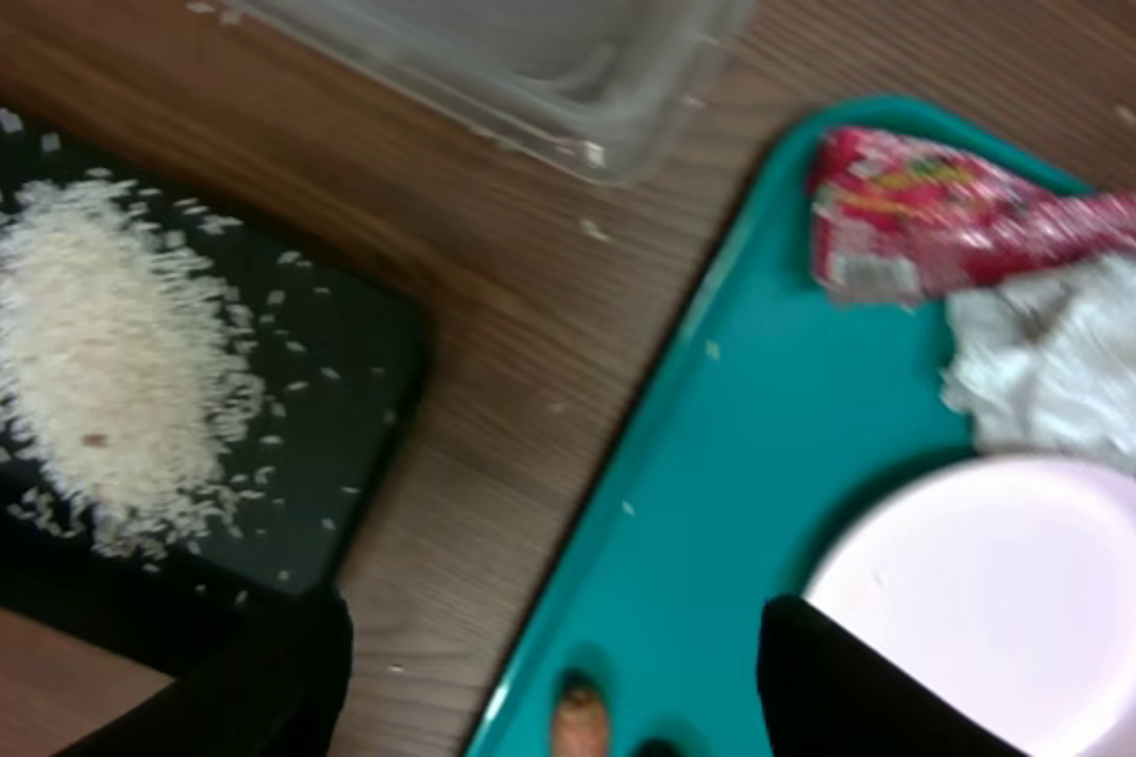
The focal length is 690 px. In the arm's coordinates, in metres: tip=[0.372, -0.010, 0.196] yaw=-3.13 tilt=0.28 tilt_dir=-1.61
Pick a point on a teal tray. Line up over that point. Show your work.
Teal tray: pixel (792, 419)
Going straight down, the gripper lands at: (548, 376)
Gap right in the image ≈ 0.105 m
Gap up in the image ≈ -0.017 m
Image right, in the arm's axes = (cos(yaw), sin(yaw)) = (cos(-3.13), sin(-3.13)) = (-1.000, -0.012)
Image up, in the arm's axes = (-sin(yaw), cos(yaw)) = (0.012, -1.000)
Move = gap right × image right + gap up × image up = 0.105 × (-1.000, -0.012) + (-0.017) × (0.012, -1.000) = (-0.105, 0.016) m
Goal = tip + move = (0.372, -0.010) + (-0.105, 0.016) = (0.267, 0.006) m
Length of the move = √((-0.105)² + 0.016²) = 0.106 m
Lined up before the move (within 0.02 m)? 0.106 ≥ 0.02, so no
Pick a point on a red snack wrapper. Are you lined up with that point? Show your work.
Red snack wrapper: pixel (930, 223)
Going straight down, the gripper lands at: (548, 376)
Gap right in the image ≈ 0.145 m
Gap up in the image ≈ 0.064 m
Image right, in the arm's axes = (cos(yaw), sin(yaw)) = (cos(-3.13), sin(-3.13)) = (-1.000, -0.012)
Image up, in the arm's axes = (-sin(yaw), cos(yaw)) = (0.012, -1.000)
Move = gap right × image right + gap up × image up = 0.145 × (-1.000, -0.012) + 0.064 × (0.012, -1.000) = (-0.144, -0.066) m
Goal = tip + move = (0.372, -0.010) + (-0.144, -0.066) = (0.228, -0.076) m
Length of the move = √((-0.144)² + (-0.066)²) = 0.158 m
Lined up (within 0.02 m)? 0.158 ≥ 0.02, so no
